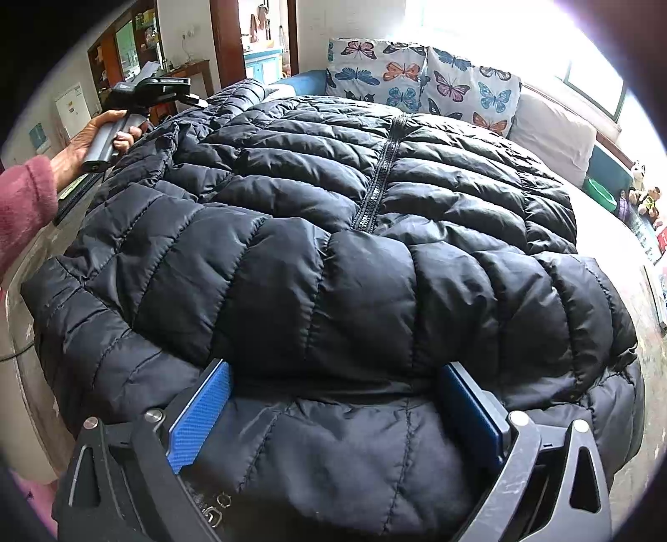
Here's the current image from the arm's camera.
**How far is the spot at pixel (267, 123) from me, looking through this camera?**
It's 233 mm away.

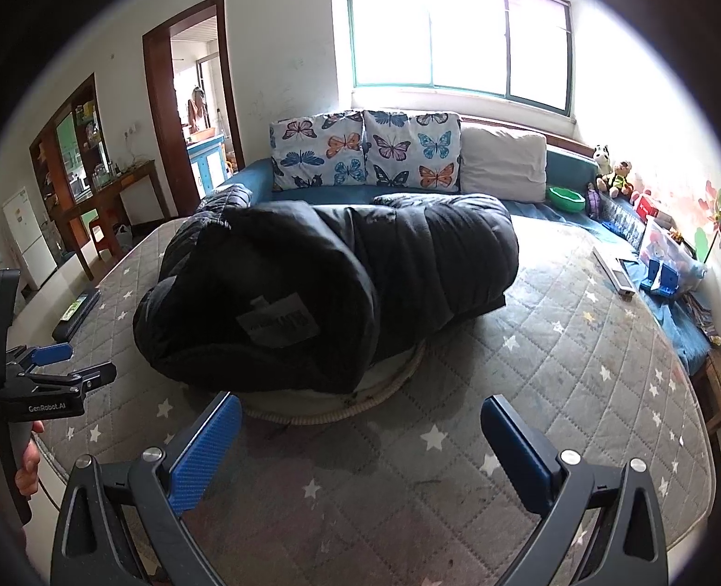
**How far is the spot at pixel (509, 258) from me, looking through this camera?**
It's 177 mm away.

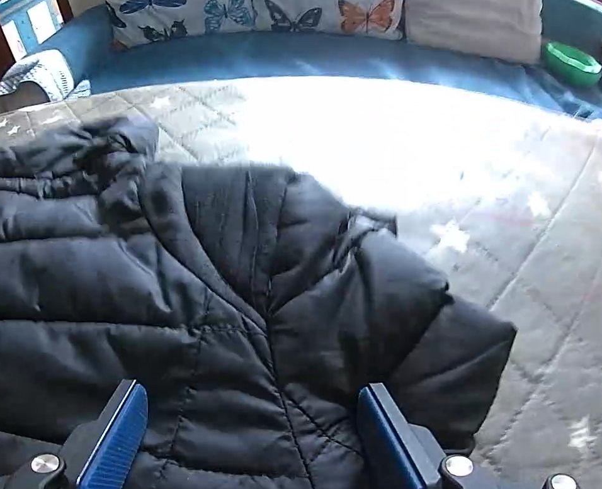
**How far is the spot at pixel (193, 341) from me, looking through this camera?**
It's 122 mm away.

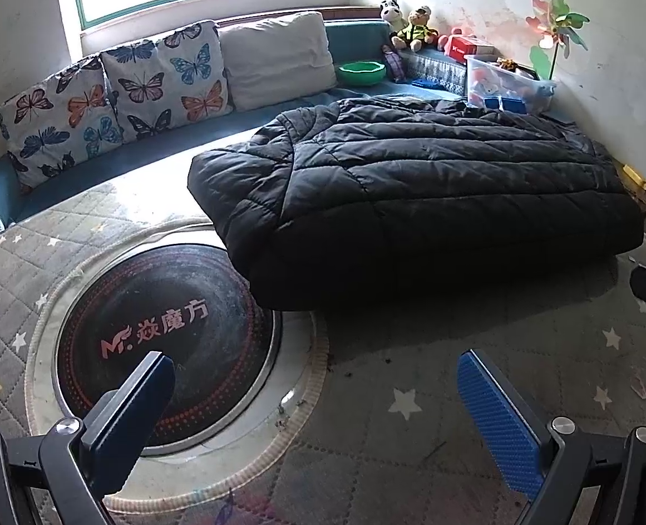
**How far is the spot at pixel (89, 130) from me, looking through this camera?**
It's 1132 mm away.

